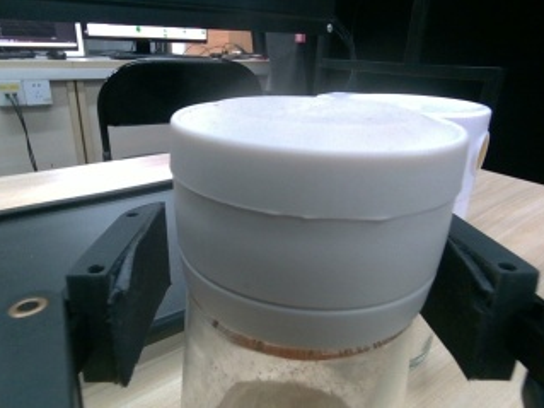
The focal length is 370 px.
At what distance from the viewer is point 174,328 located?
210mm

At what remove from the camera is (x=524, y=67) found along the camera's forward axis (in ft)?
3.373

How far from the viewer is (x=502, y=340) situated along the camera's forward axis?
0.073 metres

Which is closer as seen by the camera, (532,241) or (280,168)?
(280,168)

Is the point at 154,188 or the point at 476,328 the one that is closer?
the point at 476,328

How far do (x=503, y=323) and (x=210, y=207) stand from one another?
2.30 inches

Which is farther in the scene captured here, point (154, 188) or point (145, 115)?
point (145, 115)

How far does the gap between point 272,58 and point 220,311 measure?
1.879 metres

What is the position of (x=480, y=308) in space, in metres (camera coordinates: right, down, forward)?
(0.039, 0.020, 0.073)

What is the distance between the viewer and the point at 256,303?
6.5 centimetres

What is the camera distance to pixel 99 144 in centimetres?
148.9

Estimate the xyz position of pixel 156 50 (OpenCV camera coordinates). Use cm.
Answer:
(-63.0, -83.3, 197.0)

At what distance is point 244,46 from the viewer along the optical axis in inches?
93.20

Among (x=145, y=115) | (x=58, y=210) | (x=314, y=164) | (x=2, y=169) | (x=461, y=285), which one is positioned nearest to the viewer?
(x=314, y=164)

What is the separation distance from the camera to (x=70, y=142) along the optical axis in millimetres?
1417

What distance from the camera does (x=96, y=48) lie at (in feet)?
5.784

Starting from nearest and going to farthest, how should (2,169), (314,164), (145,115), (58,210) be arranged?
(314,164)
(58,210)
(145,115)
(2,169)

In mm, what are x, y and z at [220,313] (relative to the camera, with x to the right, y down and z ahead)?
(-10, 21, 70)

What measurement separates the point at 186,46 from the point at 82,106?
0.968m

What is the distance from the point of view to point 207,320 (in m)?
0.074

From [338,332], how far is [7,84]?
153.6 cm

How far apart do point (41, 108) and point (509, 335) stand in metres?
1.580

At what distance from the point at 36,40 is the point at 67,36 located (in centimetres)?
13.7
